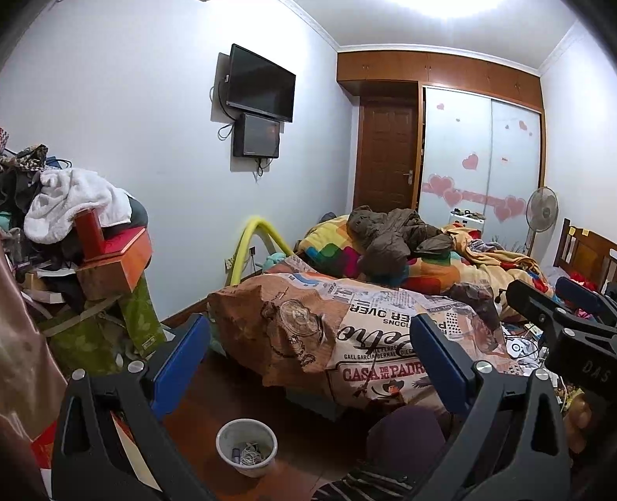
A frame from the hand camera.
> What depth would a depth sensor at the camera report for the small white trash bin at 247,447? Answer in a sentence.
The small white trash bin at 247,447 sits about 0.62 meters away.
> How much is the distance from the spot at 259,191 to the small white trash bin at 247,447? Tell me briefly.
Straight line: 1.60 meters.
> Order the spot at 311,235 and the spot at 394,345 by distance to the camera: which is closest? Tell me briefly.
The spot at 394,345, I think.
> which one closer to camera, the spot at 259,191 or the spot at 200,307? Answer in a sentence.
The spot at 200,307 is closer to the camera.
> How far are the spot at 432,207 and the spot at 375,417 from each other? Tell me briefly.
2.21 meters
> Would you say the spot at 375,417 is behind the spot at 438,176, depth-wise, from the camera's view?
no
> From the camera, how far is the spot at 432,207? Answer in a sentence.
It's 2.33 meters away.
